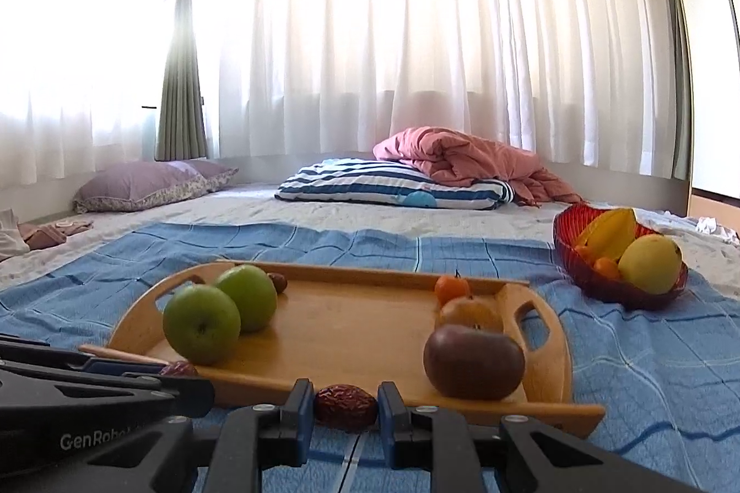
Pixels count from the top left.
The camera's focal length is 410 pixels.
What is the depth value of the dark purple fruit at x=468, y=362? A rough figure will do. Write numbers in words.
Twenty-three centimetres
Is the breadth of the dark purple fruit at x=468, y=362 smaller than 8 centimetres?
Yes
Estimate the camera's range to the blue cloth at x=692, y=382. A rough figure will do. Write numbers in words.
Twenty-five centimetres
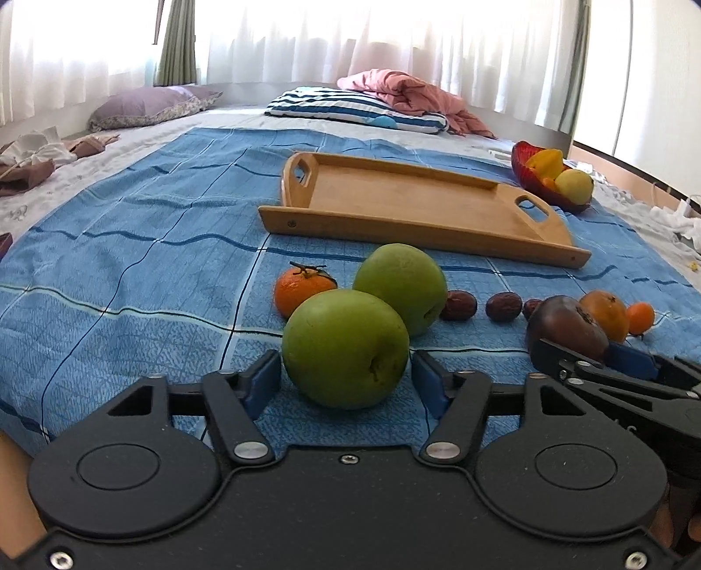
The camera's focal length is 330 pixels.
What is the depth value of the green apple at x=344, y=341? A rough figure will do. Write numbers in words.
Thirteen centimetres
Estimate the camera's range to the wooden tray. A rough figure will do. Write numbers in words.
Thirty-eight centimetres
